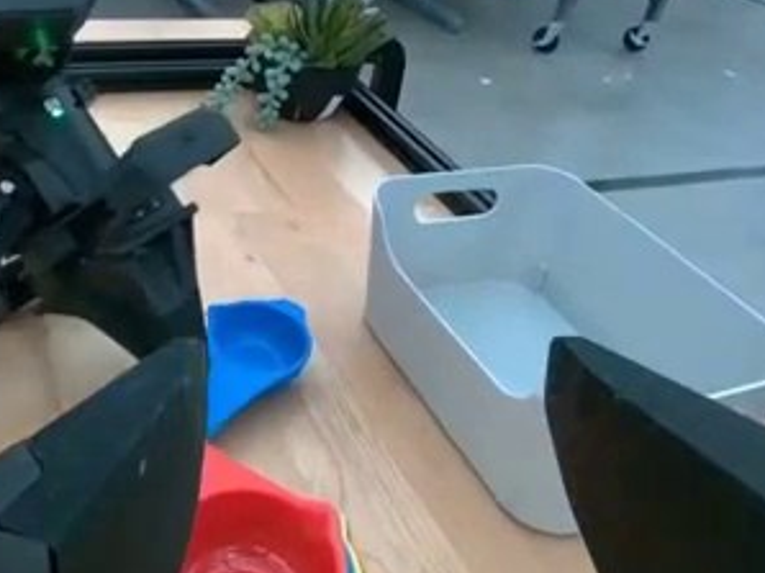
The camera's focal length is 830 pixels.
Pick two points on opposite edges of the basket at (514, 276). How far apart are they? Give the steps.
Physical size ≈ 15.3 cm
Edges: (428, 404), (655, 236)
Size in pixels = √((655 - 428)² + (404 - 236)²) = 282 px
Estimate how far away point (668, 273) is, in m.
0.429
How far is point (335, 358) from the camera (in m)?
0.450
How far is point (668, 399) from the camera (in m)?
0.084
